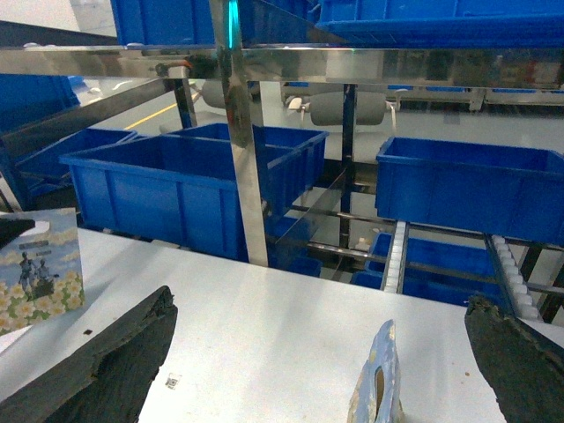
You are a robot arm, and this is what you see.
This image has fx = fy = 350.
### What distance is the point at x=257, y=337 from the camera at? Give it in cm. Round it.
50 cm

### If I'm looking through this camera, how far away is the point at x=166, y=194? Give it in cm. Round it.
72 cm

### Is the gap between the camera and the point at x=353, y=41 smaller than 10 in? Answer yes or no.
No

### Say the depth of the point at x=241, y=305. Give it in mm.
549 mm

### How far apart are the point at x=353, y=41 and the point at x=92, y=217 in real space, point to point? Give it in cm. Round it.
72 cm

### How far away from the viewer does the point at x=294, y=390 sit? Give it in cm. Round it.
43 cm

